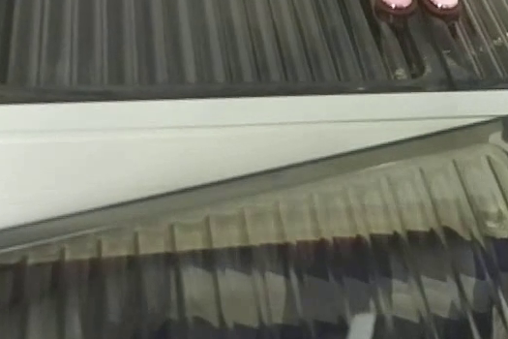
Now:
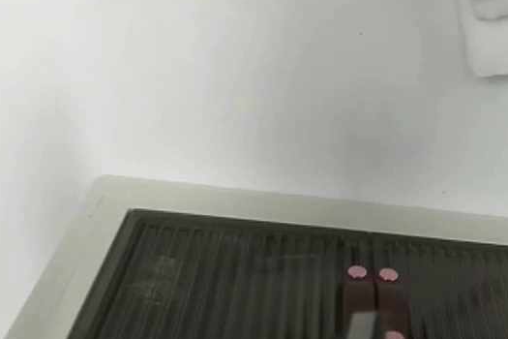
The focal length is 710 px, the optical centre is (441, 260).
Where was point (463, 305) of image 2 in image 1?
out of view
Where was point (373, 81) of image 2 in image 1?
out of view
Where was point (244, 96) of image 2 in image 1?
out of view
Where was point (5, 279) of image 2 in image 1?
out of view
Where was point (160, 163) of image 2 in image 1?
out of view
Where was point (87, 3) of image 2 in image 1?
out of view
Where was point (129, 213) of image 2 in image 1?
out of view
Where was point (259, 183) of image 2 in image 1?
out of view
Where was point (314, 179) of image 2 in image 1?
out of view
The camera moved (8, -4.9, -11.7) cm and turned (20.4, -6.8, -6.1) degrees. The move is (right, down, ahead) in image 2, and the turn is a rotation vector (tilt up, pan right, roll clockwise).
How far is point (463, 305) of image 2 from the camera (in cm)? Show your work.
In image 1: out of view, so can't triangulate
Depth ≈ 54.0 cm
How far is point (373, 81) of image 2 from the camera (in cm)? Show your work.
In image 1: out of view, so can't triangulate
Depth ≈ 57.3 cm
